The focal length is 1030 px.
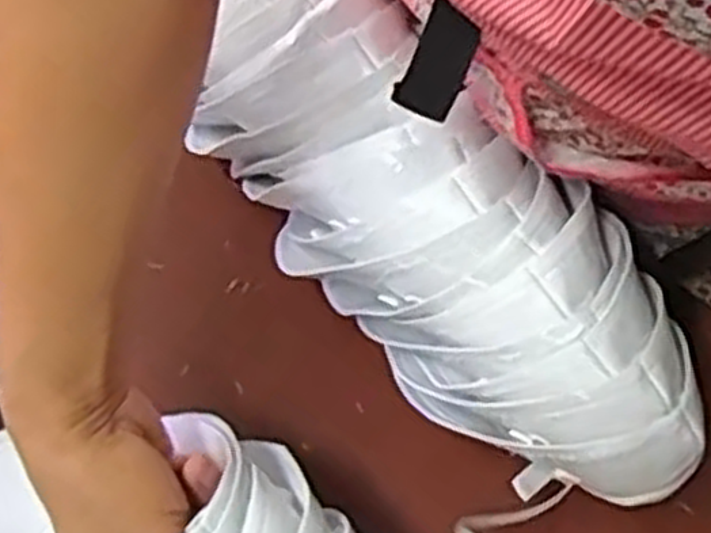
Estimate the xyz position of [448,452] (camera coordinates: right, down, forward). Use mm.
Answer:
(50, 100, 557)

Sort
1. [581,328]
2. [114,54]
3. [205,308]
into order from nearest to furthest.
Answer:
[114,54] < [581,328] < [205,308]

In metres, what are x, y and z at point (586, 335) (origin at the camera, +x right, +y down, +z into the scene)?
(0.107, 0.032, 0.485)

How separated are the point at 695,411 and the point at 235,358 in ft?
0.800

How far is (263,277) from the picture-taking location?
1.966 feet

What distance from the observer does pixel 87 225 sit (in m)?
0.384

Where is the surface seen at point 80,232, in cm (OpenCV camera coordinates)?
(-10.4, -1.3, 38.3)

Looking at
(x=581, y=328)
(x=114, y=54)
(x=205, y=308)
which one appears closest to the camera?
(x=114, y=54)

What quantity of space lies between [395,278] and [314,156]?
7.4cm

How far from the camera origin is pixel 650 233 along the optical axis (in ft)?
1.916

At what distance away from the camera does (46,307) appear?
0.387m

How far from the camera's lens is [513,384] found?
0.499m

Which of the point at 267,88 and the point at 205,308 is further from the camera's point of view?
the point at 205,308

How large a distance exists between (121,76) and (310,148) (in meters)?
0.158

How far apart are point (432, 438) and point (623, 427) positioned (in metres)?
0.112

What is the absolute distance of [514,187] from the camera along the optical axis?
0.501 metres

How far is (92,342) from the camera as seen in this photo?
40.6 centimetres

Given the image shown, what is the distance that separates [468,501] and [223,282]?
188 millimetres

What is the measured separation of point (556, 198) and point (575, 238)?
0.071ft

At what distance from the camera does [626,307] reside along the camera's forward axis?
49.6cm

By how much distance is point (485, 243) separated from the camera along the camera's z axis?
492mm

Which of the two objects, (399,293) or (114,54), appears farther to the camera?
(399,293)
